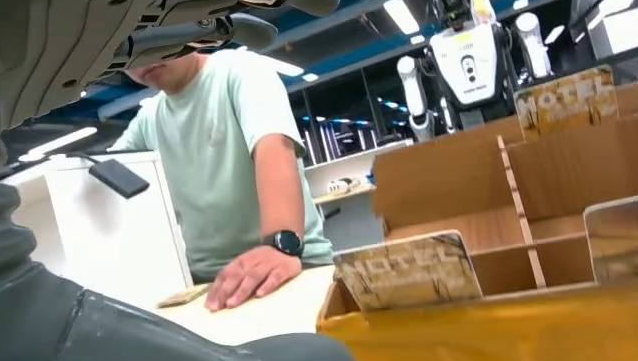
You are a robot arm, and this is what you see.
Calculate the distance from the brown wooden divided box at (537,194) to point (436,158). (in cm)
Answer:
6.8 centimetres
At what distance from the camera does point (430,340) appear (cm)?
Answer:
17.0 centimetres
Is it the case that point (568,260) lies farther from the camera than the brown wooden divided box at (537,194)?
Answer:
Nope
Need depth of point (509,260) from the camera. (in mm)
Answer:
183 millimetres
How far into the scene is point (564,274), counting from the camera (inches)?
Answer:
6.9 inches
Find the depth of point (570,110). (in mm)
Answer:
241 millimetres
